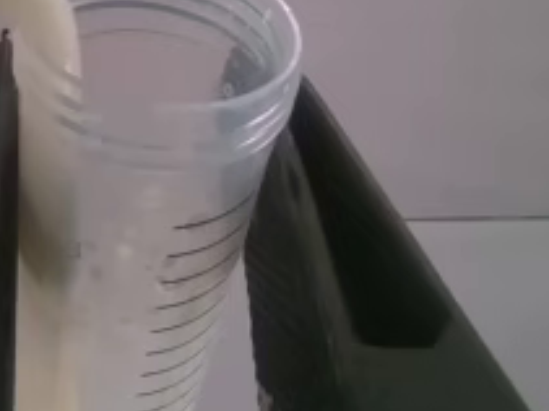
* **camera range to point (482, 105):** 1.342 m
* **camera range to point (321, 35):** 1.269 m
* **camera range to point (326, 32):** 1.273 m
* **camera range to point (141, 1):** 0.122 m
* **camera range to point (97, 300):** 0.117 m
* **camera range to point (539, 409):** 1.319 m
